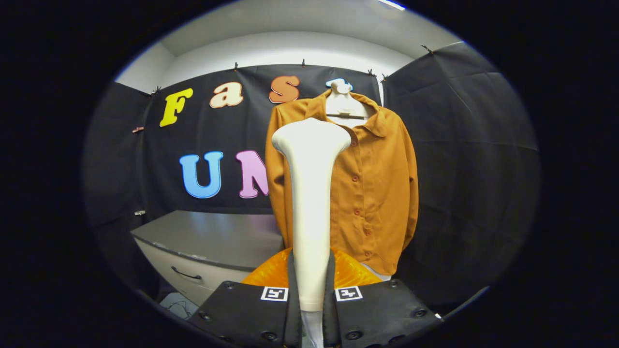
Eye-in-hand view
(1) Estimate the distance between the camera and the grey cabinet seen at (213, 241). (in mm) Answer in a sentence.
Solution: Along the camera's viewing axis, the grey cabinet seen at (213, 241) is 323 mm out.
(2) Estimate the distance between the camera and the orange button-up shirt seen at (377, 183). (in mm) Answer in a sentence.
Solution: Along the camera's viewing axis, the orange button-up shirt seen at (377, 183) is 419 mm out.
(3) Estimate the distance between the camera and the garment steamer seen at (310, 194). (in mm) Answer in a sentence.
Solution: Along the camera's viewing axis, the garment steamer seen at (310, 194) is 120 mm out.
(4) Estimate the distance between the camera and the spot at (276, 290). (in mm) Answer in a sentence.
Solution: Along the camera's viewing axis, the spot at (276, 290) is 64 mm out.
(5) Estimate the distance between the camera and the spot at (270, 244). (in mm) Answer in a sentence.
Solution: Along the camera's viewing axis, the spot at (270, 244) is 335 mm out.
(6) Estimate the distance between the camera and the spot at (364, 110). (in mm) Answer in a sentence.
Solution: Along the camera's viewing axis, the spot at (364, 110) is 432 mm out.
